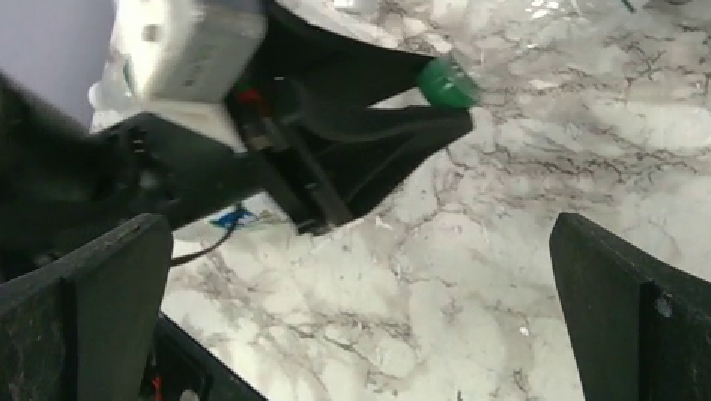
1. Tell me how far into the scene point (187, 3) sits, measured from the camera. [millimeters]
195mm
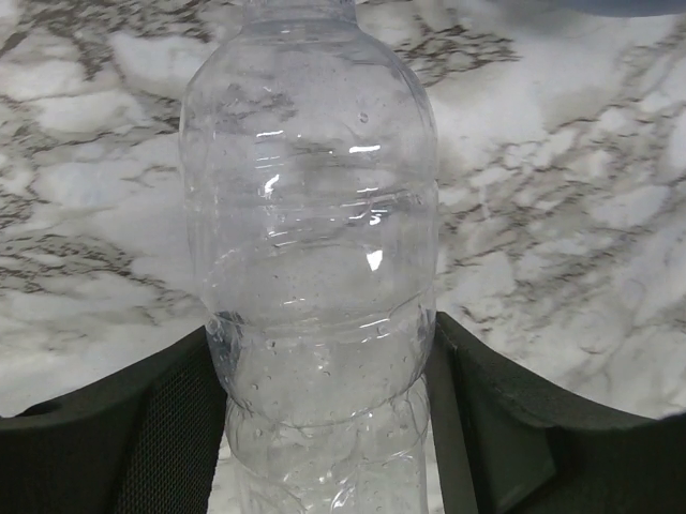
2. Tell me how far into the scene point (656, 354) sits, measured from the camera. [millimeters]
352mm
